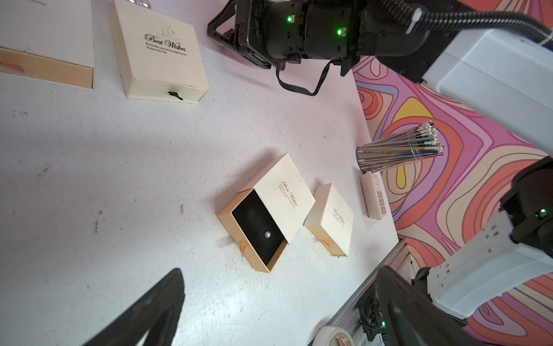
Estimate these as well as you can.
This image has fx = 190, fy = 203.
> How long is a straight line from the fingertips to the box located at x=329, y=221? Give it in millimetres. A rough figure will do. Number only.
256
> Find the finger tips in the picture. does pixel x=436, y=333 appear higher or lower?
lower
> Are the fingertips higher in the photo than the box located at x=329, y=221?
no
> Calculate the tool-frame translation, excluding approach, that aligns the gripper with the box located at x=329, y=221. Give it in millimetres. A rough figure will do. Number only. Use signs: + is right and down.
(89, 136)
